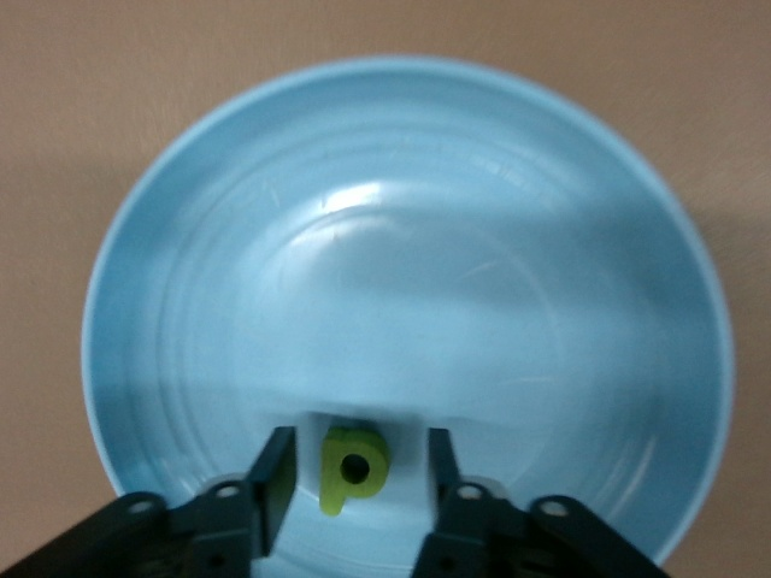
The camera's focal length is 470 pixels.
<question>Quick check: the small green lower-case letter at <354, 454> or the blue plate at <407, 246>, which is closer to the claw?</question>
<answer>small green lower-case letter</answer>
